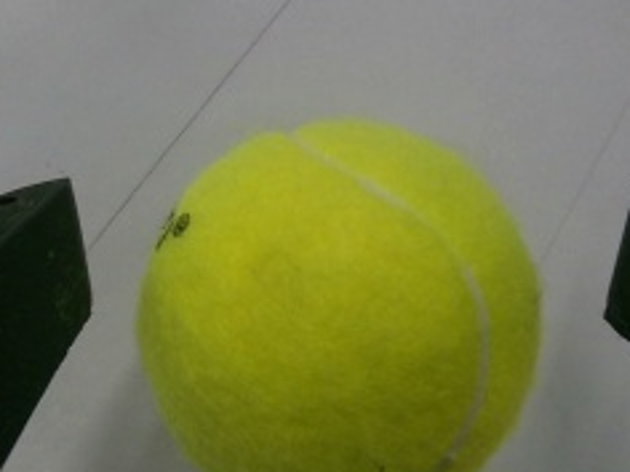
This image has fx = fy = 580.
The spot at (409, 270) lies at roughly 7 cm from the camera.
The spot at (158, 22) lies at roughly 15 cm from the camera.
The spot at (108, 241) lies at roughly 13 cm from the camera.
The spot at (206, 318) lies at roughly 7 cm from the camera.
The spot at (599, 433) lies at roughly 13 cm from the camera.
